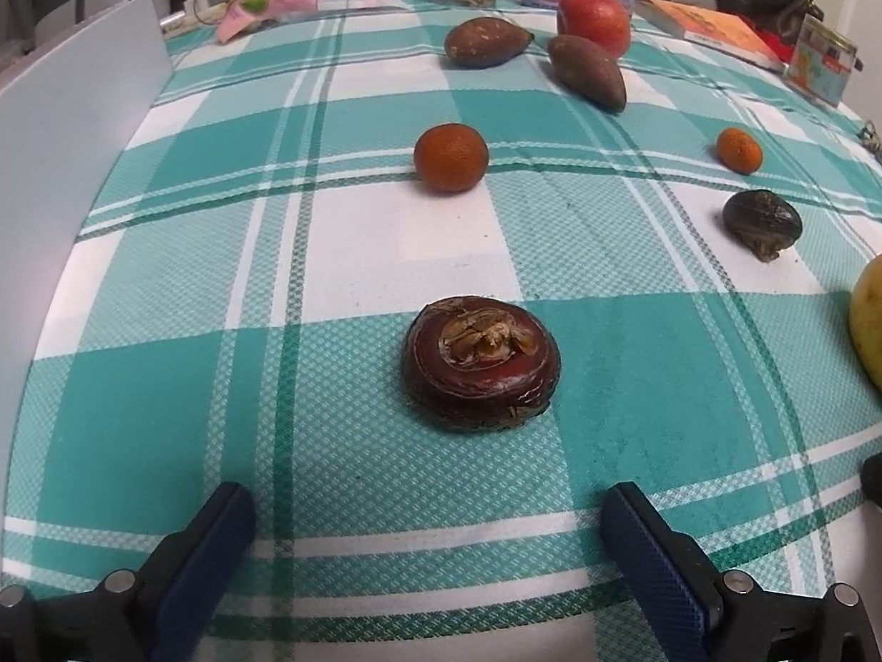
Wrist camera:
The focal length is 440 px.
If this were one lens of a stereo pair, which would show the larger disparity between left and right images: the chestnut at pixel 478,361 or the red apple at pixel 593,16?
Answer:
The chestnut.
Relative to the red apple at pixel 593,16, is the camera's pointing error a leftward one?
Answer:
Yes.
